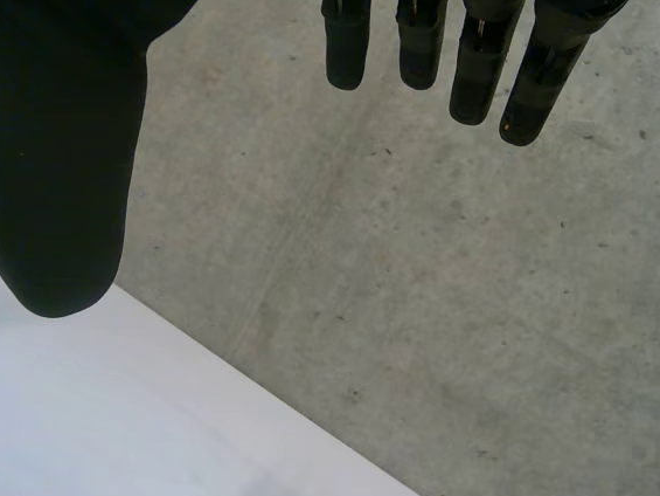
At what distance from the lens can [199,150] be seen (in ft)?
2.568

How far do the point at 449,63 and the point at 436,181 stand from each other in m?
0.173

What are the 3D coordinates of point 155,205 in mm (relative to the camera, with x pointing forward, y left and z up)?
(808, 306, 75)

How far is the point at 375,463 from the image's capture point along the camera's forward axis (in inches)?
27.75

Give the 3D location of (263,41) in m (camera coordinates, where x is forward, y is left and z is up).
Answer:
(0.747, 0.108, 0.336)

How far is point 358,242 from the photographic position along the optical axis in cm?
71.0

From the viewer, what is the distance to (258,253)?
75.6 cm

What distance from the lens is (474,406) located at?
66.6cm

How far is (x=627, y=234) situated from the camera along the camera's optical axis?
608 mm

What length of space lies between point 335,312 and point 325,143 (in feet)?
0.871

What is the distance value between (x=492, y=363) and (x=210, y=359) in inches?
17.30

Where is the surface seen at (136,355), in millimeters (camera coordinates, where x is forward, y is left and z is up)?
(673, 285, -157)

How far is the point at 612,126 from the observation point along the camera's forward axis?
611mm

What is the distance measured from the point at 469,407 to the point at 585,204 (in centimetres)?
32.9

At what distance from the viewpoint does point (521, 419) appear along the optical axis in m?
0.649

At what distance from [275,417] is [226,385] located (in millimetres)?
90

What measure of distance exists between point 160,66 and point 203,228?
0.298 meters

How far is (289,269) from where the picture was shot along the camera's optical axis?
742 millimetres
